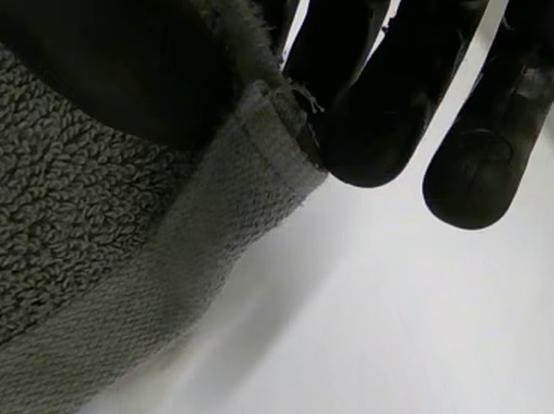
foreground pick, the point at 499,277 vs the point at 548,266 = The point at 499,277.
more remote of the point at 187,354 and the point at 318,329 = The point at 318,329.
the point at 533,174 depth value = 47.5cm.
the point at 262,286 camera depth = 20.3cm.
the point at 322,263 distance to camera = 22.9cm.
